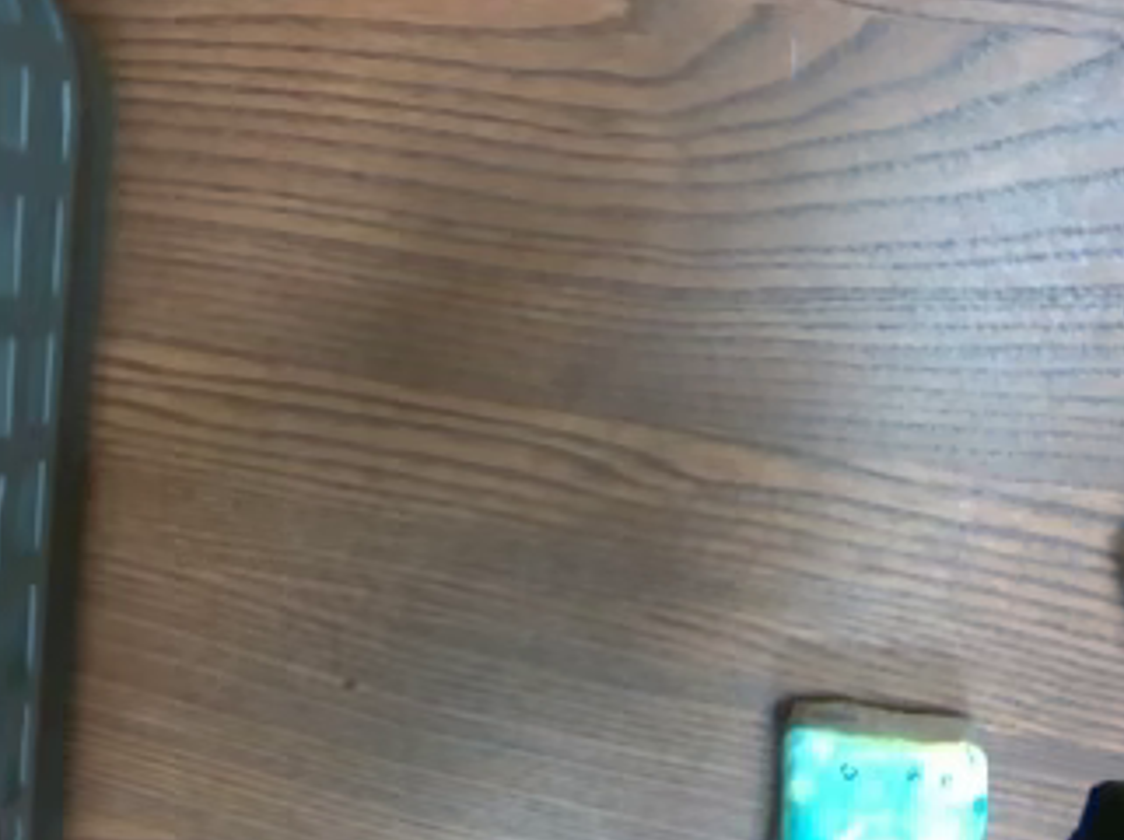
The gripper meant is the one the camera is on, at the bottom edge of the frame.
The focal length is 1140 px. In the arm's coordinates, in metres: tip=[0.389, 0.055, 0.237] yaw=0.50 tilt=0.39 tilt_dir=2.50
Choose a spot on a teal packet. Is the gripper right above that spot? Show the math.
Teal packet: at (880, 834)
Spot straight below the gripper: (653, 469)
Error right in the picture ~ 0.065 m
Error up in the picture ~ -0.094 m
Picture right, in the arm's axes = (cos(yaw), sin(yaw)) = (cos(0.50), sin(0.50)) = (0.878, 0.479)
Picture up, in the arm's axes = (-sin(yaw), cos(yaw)) = (-0.479, 0.878)
Move = error right * picture right + error up * picture up = 0.065 * (0.878, 0.479) + (-0.094) * (-0.479, 0.878) = (0.102, -0.051) m
Target = tip + move = (0.389, 0.055) + (0.102, -0.051) = (0.491, 0.004) m
Distance to move = sqrt(0.102**2 + (-0.051)**2) = 0.114 m
Lined up (within 0.02 m)? 0.114 >= 0.02, so no
